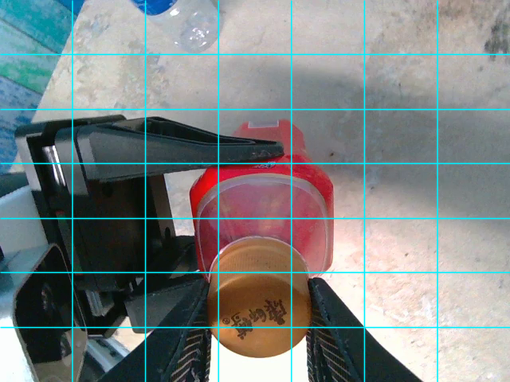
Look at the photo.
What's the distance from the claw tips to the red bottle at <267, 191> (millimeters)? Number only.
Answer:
38
